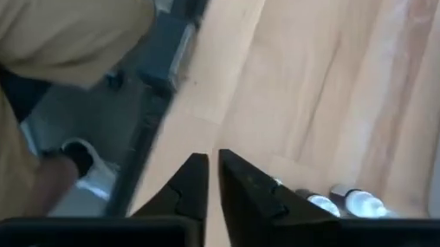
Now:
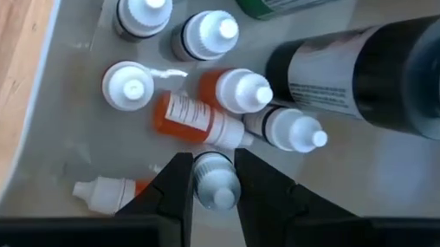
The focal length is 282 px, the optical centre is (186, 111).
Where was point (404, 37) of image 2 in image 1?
out of view
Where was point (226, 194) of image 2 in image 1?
moved
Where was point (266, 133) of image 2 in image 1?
out of view
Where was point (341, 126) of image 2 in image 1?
out of view
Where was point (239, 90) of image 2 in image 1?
out of view
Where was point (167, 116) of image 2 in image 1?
out of view
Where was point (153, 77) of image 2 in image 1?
out of view
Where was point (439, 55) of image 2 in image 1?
out of view
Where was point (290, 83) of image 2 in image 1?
out of view
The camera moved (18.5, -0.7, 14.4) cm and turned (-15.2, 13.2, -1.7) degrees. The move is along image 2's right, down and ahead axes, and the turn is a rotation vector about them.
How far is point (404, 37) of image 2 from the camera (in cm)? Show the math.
Same point in image 1: out of view, so can't triangulate
Depth by eye ≈ 7.9 cm
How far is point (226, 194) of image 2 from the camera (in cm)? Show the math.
Same point in image 1: it moved, so can't triangulate
Depth by eye ≈ 8.4 cm
